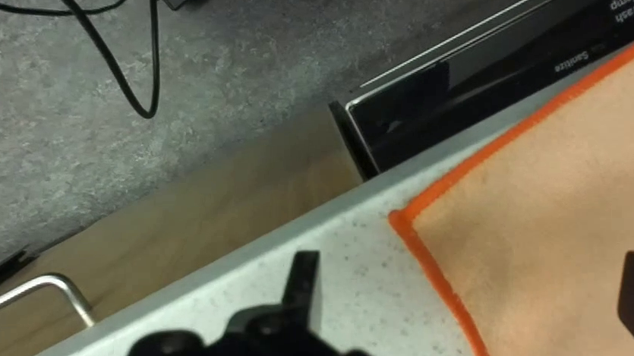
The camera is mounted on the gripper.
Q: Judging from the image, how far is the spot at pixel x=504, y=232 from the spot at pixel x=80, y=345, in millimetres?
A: 164 millimetres
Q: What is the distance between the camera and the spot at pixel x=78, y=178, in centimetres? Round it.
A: 116 centimetres
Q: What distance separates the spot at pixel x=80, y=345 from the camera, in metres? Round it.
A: 0.21 metres
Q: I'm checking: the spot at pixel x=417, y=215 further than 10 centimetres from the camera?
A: yes
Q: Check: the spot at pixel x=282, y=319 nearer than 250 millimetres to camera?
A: yes
